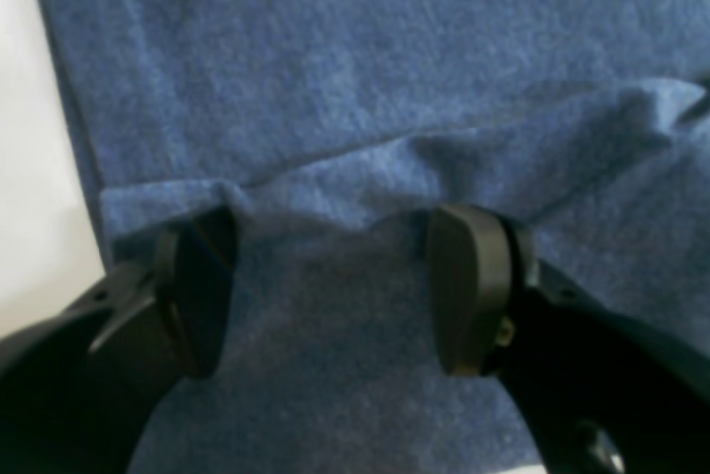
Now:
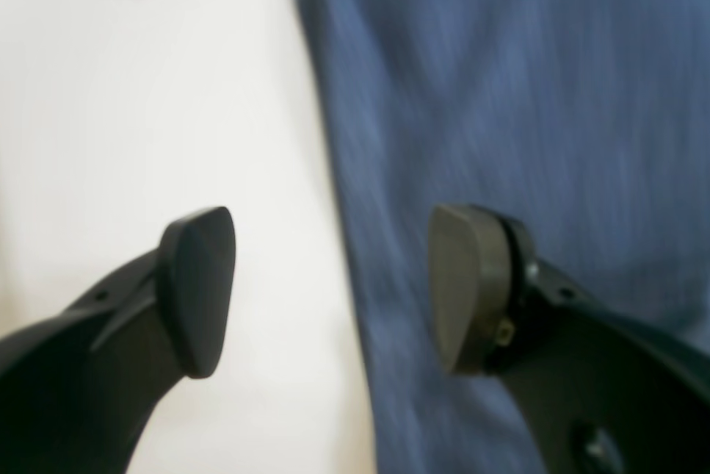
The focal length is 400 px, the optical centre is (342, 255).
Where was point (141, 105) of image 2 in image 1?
out of view
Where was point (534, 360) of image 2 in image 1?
on the gripper
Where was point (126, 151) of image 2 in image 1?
out of view
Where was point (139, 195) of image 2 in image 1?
out of view
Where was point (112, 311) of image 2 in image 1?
on the gripper
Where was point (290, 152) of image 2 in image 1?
out of view
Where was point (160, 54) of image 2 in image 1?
out of view
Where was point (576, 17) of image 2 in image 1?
out of view
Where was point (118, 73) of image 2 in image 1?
out of view
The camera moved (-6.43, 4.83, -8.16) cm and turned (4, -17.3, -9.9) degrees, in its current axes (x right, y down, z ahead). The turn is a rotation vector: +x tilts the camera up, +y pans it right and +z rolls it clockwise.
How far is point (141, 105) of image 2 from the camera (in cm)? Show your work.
Same point in image 1: out of view, so can't triangulate
Estimated depth ~ 25.6 cm
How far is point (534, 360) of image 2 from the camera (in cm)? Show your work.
Same point in image 1: it moves with the camera, so can't triangulate
Estimated depth ~ 8.0 cm
